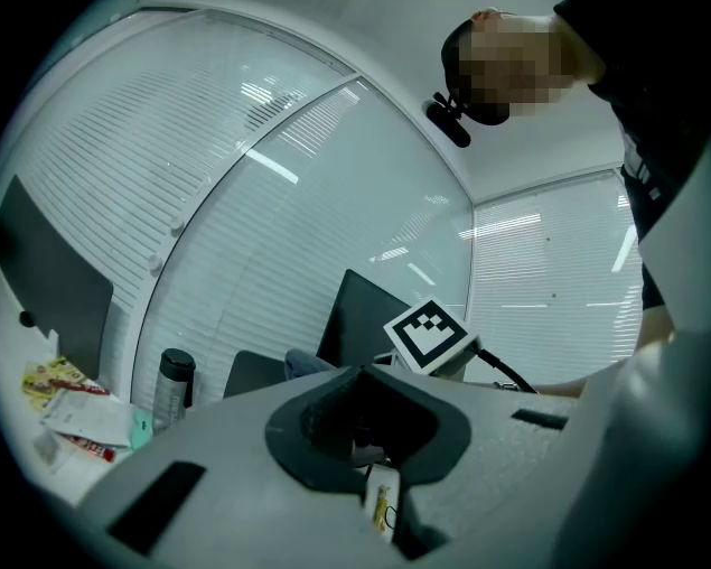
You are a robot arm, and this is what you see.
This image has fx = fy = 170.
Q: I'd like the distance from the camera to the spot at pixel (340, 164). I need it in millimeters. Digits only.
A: 526
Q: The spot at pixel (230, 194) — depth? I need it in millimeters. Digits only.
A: 341
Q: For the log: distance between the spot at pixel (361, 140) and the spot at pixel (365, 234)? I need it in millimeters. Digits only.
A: 436
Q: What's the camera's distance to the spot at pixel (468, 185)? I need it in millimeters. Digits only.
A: 1168
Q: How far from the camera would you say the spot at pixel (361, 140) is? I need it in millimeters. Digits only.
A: 584
